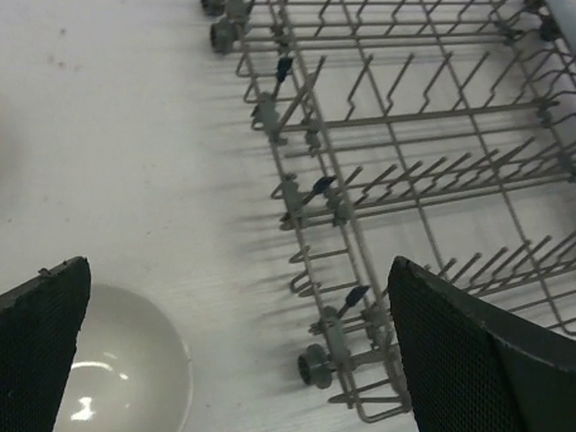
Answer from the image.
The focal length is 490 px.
Input: What's the camera depth reading for the point at x=262, y=96? Use centimeters.
Output: 40.9
Input: Find the distance between the white bowl located at x=108, y=390 and the camera. Use centimeters.
Output: 35.0
Input: I'd like to know which is nearer the camera: the point at x=575, y=134 or the point at x=13, y=60.
Output: point at x=13, y=60
